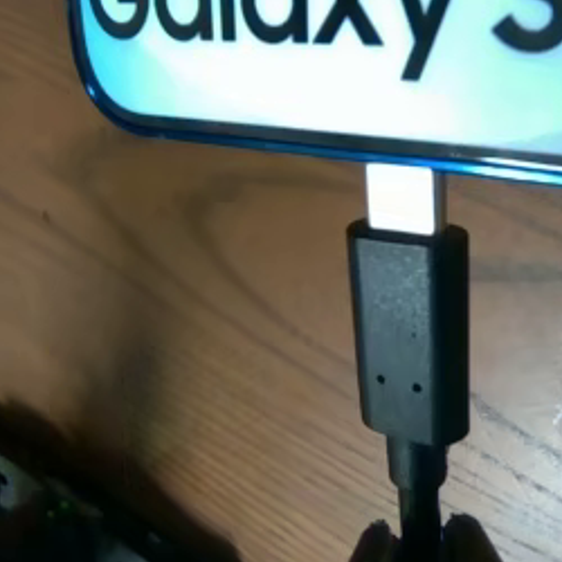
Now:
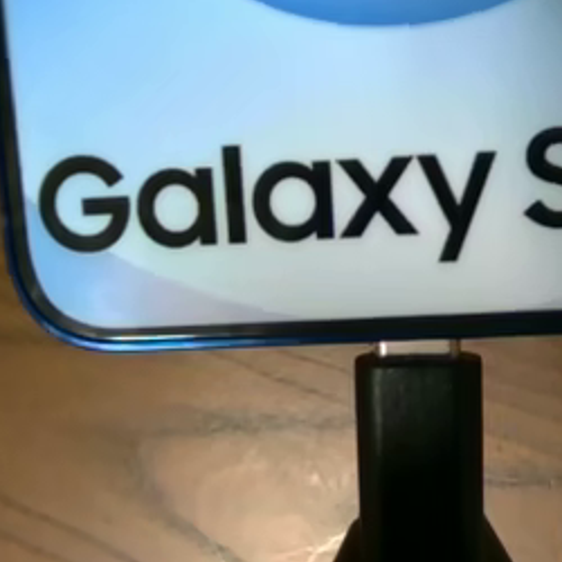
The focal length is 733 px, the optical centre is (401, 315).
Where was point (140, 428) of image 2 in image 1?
hidden
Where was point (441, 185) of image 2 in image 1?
moved
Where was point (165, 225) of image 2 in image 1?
moved
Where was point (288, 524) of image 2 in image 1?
[539, 379]
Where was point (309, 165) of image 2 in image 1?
moved
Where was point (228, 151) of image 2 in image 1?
moved
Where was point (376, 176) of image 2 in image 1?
moved
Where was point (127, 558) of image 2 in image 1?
hidden
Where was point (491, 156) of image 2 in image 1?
moved
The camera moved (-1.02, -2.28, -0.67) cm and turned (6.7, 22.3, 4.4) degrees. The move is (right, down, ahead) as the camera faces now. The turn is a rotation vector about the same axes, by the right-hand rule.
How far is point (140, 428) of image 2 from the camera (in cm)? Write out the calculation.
In image 1: hidden, so can't triangulate
Estimated depth ~ 27.8 cm
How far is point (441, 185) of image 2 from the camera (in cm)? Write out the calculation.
In image 1: it moved, so can't triangulate
Estimated depth ~ 6.2 cm
